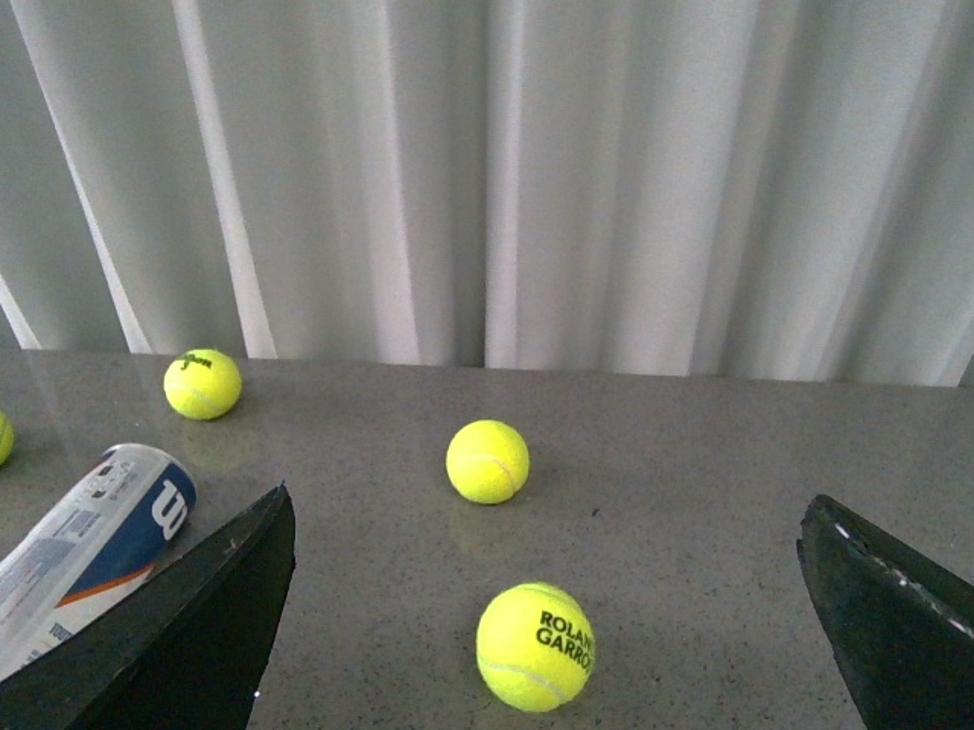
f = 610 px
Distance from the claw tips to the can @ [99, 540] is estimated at 387 mm.
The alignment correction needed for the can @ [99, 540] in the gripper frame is 254 mm to the left and 213 mm down.
